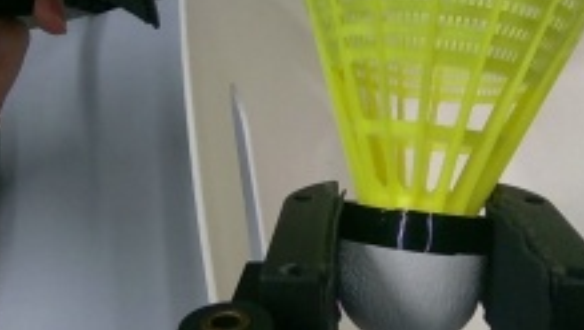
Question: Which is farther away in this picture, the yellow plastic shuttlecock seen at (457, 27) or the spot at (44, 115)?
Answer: The spot at (44, 115) is the more distant one.

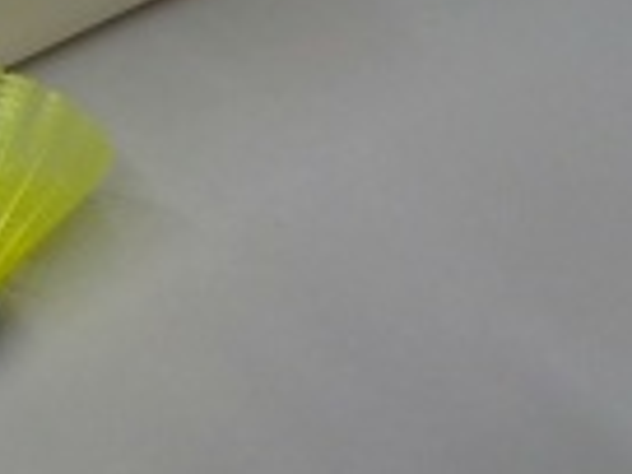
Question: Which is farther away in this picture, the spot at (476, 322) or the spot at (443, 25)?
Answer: The spot at (443, 25) is the more distant one.

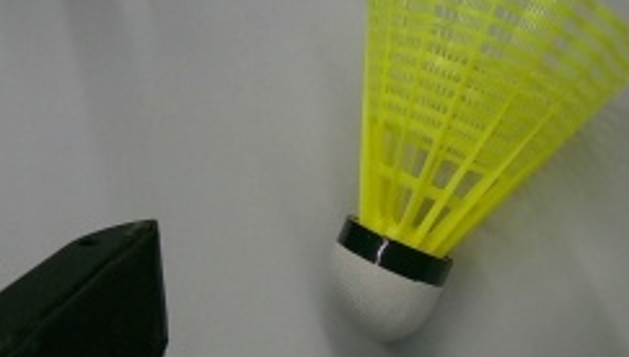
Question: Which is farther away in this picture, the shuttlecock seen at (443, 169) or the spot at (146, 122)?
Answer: The spot at (146, 122) is the more distant one.

